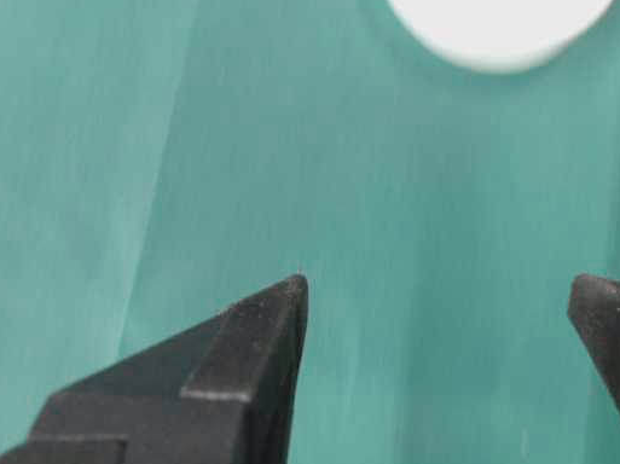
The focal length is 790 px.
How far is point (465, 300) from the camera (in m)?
0.238
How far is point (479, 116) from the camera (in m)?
0.249
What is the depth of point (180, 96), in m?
0.236
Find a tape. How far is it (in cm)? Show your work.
Location: (502, 11)
Opposite edges: (400, 21), (597, 21)
Apparent span = 597 − 400 = 197 px
Actual span ≈ 5.9 cm
Depth = focal length × actual span ÷ apparent span = 790 × 5.9 ÷ 197 = 23.7 cm
